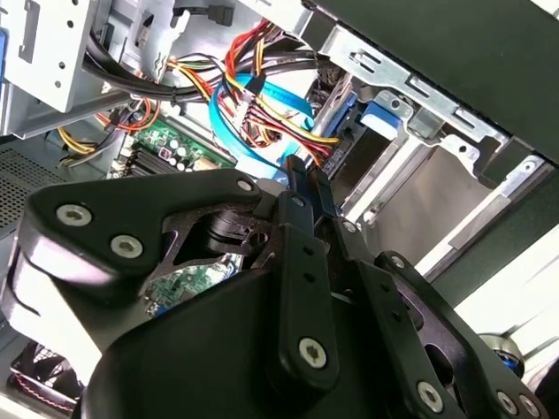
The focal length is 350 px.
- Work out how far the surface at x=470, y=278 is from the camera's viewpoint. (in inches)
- 6 in.
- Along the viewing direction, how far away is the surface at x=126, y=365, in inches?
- 2 in.
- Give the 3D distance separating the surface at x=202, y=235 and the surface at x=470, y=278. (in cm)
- 13 cm.
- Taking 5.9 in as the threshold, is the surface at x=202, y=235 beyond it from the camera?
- Nope.
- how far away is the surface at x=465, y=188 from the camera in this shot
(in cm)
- 20 cm.
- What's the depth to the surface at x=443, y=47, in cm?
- 12 cm.
